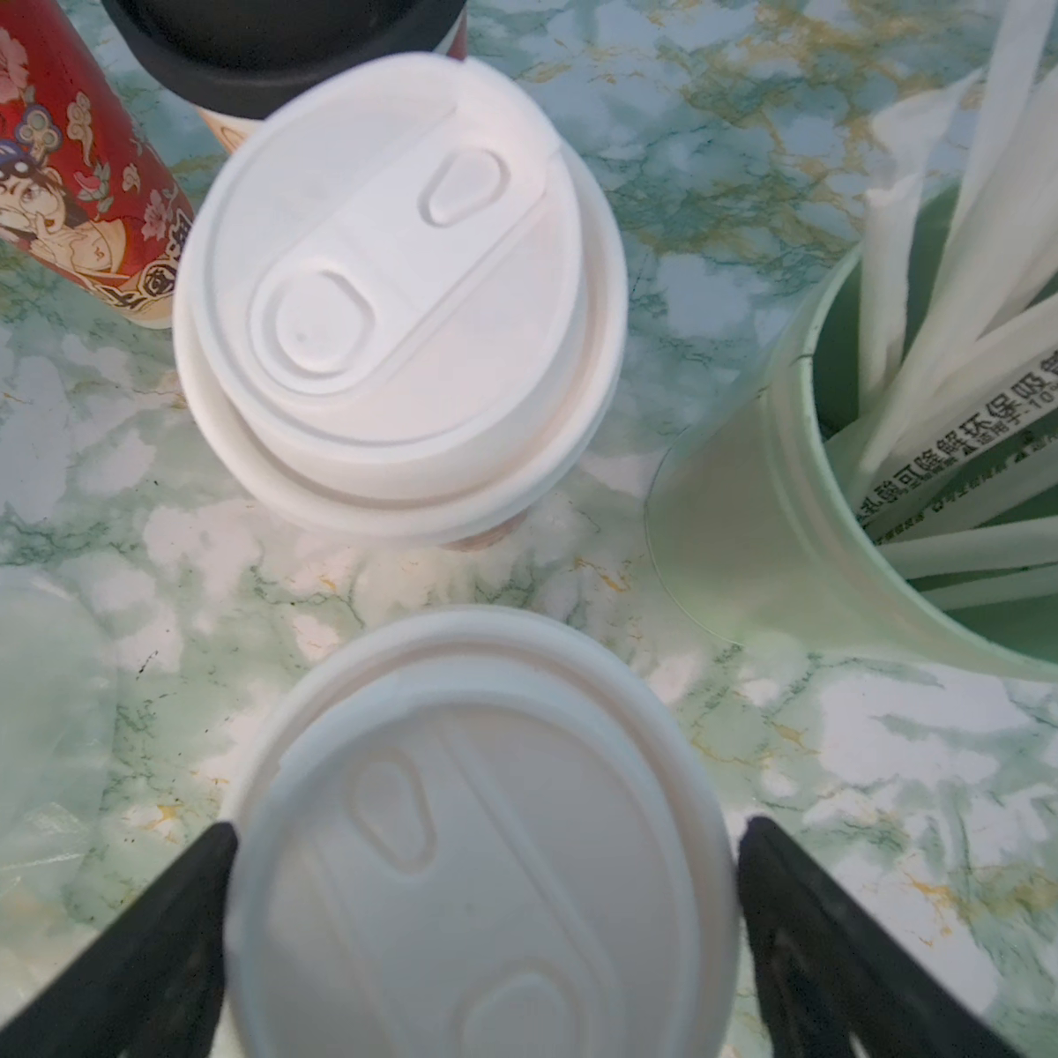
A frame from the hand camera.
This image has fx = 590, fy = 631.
I need the black-lidded cup at (236,56) at the white-lidded cup at (400,295). Do I move it left or right in the picture? Return JSON.
Answer: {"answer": "right"}
In image coordinates, must the white-lidded cup at (400,295) move up or down to reach the black-lidded cup at (236,56)? Return JSON.
Answer: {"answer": "up"}
Hey, can you tell me if the white-lidded cup at (400,295) is narrower than 0.05 m? Return JSON.
Answer: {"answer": false}
